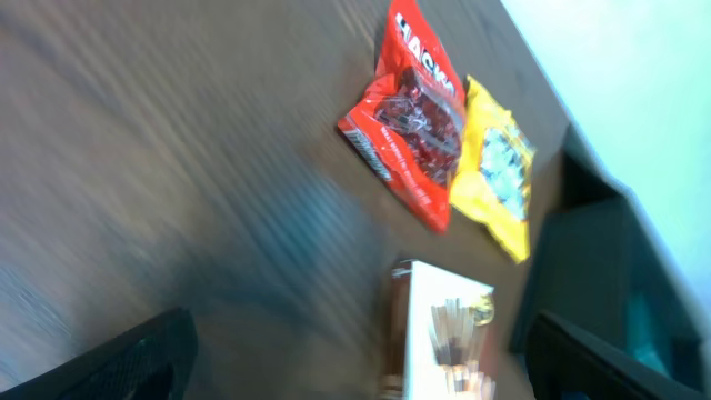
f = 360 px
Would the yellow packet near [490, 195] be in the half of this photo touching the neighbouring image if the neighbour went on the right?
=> Yes.
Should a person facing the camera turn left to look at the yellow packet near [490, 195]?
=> Yes.
